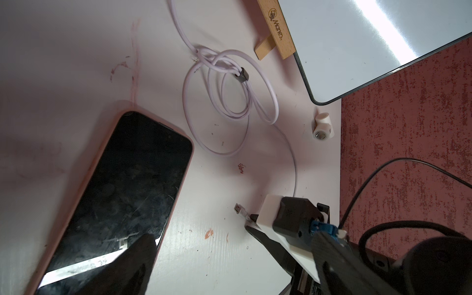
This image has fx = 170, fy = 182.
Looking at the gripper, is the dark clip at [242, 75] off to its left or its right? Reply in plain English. Hmm, right.
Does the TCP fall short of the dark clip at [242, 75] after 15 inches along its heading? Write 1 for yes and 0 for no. 0
